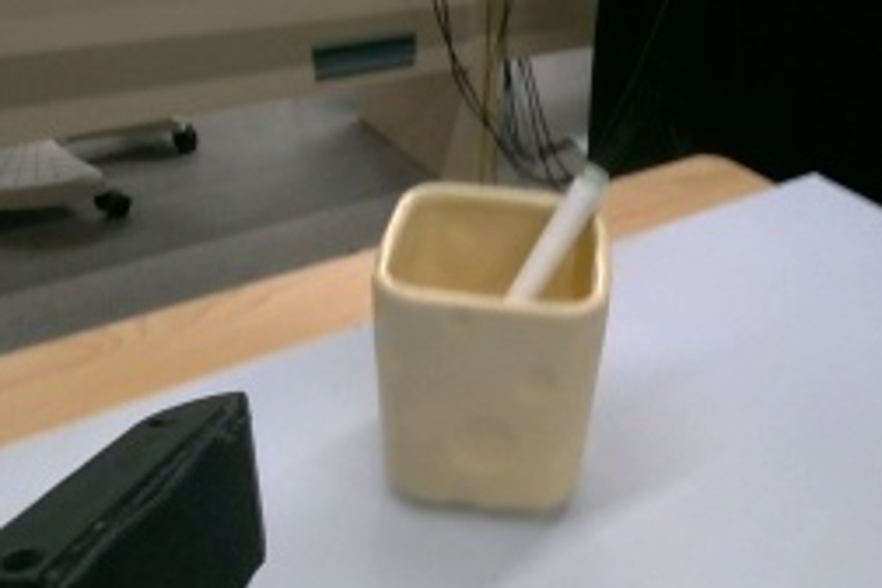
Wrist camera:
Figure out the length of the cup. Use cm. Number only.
13.1
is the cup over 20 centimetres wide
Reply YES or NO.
NO
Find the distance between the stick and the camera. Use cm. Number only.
29.8
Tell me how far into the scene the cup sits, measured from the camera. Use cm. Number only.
25.8
